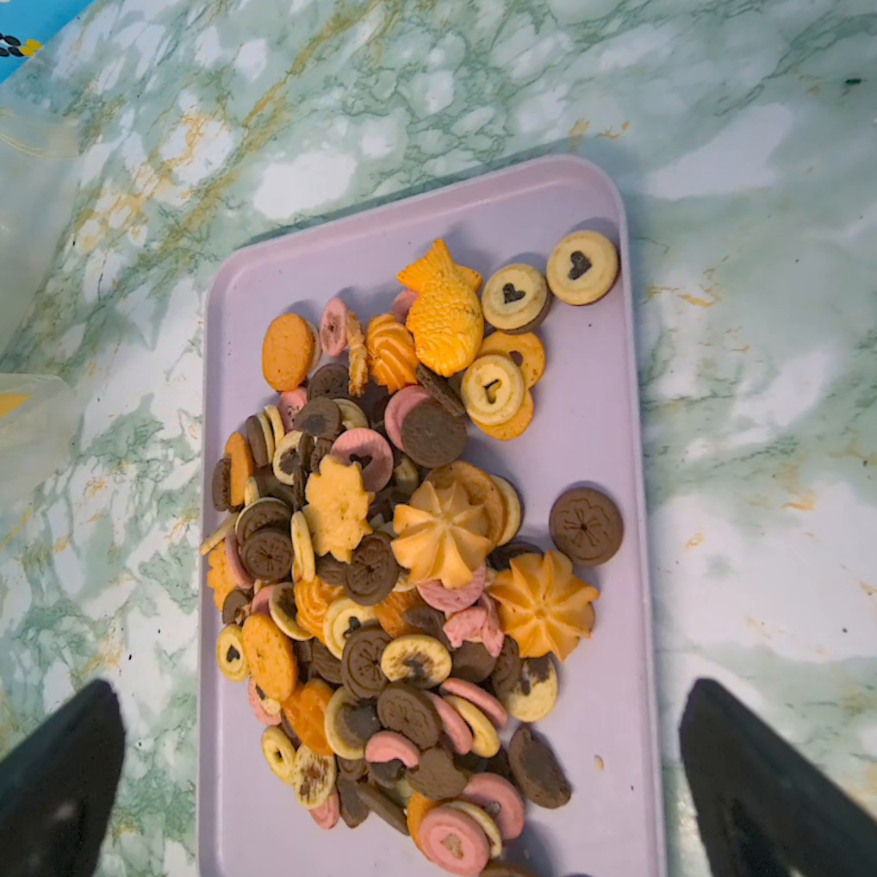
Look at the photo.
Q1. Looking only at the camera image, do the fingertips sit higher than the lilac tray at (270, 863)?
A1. yes

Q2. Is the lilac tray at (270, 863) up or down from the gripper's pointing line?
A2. down

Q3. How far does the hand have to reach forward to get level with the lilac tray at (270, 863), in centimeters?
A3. about 11.4 centimeters

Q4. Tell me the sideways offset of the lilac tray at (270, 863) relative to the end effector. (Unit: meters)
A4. 0.066 meters left

